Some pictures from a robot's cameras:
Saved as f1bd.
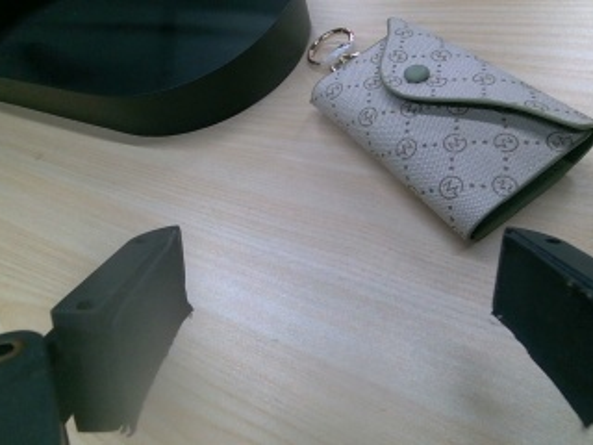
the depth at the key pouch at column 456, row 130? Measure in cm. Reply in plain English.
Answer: The camera is 15.3 cm from the key pouch at column 456, row 130.
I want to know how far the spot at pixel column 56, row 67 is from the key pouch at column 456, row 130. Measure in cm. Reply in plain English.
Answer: Estimated: 28.8 cm.
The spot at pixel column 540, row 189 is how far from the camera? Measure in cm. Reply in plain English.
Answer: Maybe 15.3 cm.
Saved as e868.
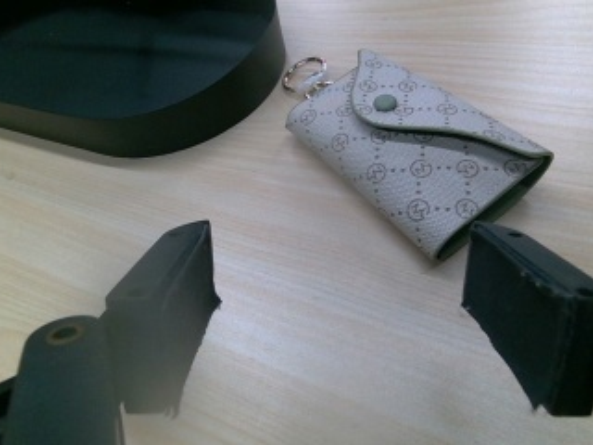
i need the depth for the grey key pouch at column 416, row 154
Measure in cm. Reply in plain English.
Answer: I'd say 16.5 cm.
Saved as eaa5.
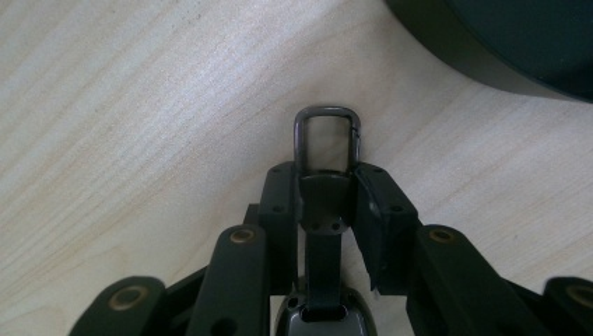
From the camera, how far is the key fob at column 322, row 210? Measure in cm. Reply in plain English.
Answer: I'd estimate 8.7 cm.
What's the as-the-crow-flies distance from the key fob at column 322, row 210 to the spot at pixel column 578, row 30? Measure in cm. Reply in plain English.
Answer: I'd say 9.5 cm.
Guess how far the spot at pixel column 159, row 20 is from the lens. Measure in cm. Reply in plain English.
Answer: Somewhere near 9.1 cm.
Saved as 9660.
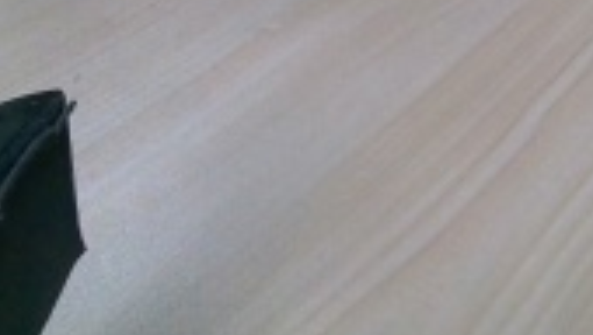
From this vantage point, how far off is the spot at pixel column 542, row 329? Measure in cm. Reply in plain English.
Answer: Its depth is about 17.5 cm.
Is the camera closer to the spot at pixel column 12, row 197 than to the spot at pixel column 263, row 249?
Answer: Yes.
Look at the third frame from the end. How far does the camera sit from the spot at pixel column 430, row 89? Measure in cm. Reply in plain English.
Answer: I'd estimate 18.2 cm.
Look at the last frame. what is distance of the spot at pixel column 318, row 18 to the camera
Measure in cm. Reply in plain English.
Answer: It's 19.8 cm away.
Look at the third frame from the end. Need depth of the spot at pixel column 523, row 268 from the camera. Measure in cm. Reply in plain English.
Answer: Close to 7.6 cm.
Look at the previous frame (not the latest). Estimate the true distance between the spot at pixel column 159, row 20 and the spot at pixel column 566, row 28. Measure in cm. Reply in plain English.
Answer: About 12.4 cm, straight-line.
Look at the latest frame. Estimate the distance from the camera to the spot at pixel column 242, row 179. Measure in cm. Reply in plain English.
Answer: 17.0 cm or so.
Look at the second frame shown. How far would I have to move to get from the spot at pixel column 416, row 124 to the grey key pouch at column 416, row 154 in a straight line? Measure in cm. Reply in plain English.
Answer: approx 1.2 cm
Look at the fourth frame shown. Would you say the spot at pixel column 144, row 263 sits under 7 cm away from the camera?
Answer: No.
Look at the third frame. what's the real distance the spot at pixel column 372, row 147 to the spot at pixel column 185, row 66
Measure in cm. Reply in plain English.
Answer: Best guess: 6.6 cm.
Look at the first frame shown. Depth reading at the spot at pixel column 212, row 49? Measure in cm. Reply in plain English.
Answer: Somewhere near 25.7 cm.
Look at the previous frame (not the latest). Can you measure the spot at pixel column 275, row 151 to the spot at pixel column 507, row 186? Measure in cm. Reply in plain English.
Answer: 8.4 cm or so.
